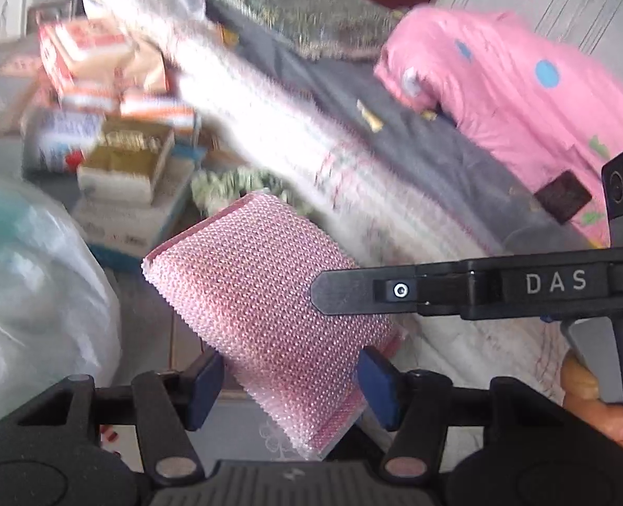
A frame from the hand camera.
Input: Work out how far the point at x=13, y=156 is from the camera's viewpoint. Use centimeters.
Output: Around 26.8 cm.
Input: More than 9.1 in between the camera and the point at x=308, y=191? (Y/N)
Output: Y
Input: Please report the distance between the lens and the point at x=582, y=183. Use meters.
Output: I'd estimate 0.621 m.
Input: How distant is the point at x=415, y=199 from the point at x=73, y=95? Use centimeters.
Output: It comes to 31.2 cm.
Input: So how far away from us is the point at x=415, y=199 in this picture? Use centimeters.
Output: It's about 33.5 cm away.
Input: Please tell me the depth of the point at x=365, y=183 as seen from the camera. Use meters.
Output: Maybe 0.314 m.
